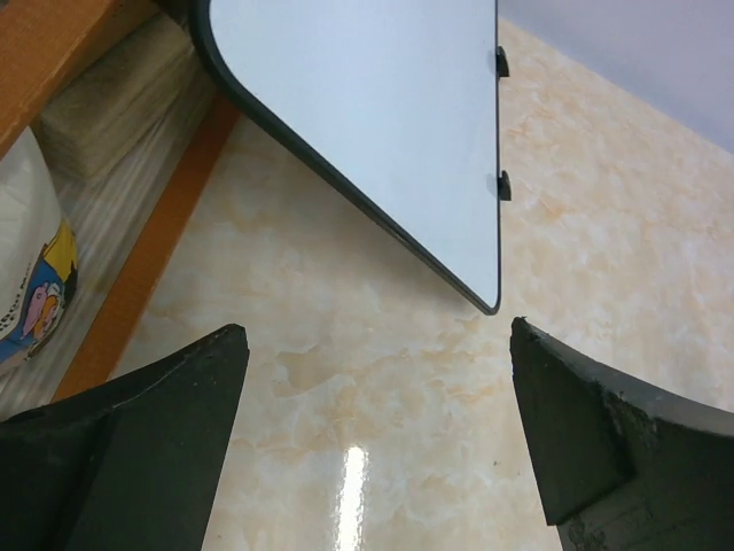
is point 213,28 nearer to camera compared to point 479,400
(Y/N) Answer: Y
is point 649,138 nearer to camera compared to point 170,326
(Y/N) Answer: N
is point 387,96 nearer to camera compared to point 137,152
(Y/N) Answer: Y
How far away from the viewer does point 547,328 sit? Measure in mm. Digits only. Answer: 416
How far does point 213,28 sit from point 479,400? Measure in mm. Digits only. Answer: 313
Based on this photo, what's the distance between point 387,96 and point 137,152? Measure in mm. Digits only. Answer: 161
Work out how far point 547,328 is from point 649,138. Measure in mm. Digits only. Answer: 379
